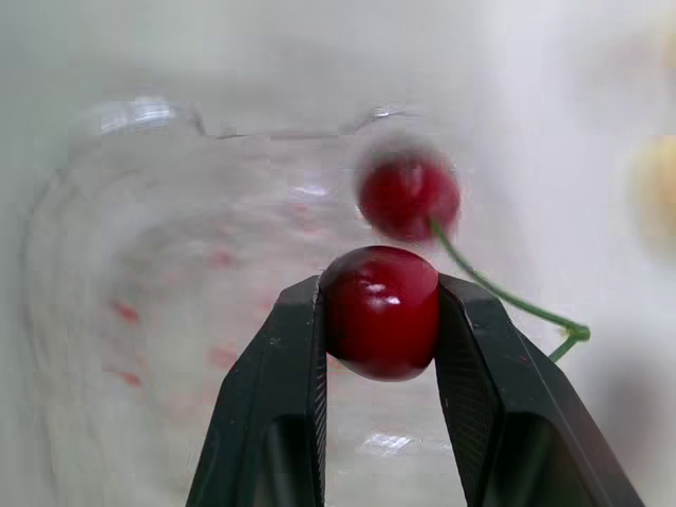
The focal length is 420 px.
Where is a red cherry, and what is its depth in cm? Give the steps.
Position in the image: (378, 289)
Edges: (378, 246), (382, 379)
Apparent size = sqrt((382 - 378)^2 + (379 - 246)^2) = 133 px
Actual size ≈ 2.8 cm
Distance = focal length * actual size / apparent size = 420 * 2.8 / 133 = 8.8 cm
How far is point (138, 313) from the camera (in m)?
0.162
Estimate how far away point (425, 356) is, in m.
0.085
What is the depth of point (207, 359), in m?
0.171
